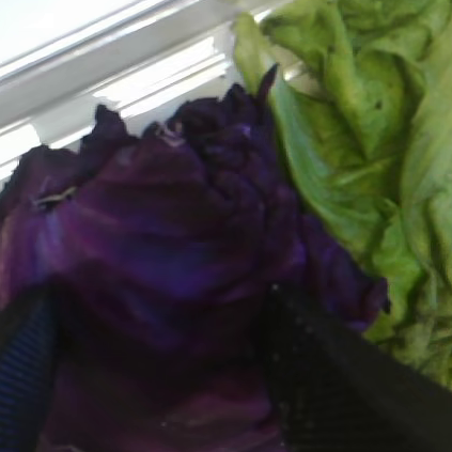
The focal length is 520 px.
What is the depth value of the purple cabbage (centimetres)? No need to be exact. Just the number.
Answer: 11
